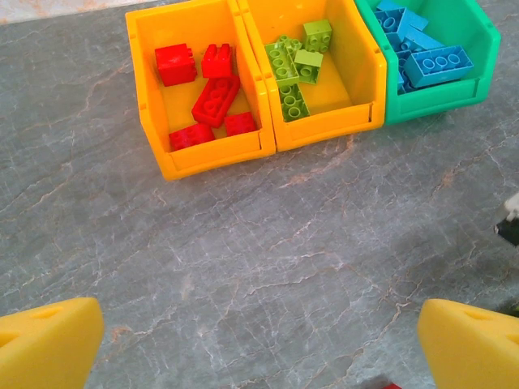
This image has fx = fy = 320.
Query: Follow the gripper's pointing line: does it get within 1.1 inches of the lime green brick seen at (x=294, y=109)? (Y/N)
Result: N.
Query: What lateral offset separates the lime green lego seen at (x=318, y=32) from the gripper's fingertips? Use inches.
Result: Roughly 2.7 inches right for the lime green lego seen at (x=318, y=32).
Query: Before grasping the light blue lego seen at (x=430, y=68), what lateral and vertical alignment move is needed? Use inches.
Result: I'd say 7.2 inches right and 1.8 inches up.
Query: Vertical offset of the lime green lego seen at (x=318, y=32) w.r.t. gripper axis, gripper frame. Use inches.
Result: Should be 3.3 inches up.
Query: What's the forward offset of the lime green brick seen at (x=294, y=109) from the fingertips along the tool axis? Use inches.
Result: 11.6 inches from the fingertips.
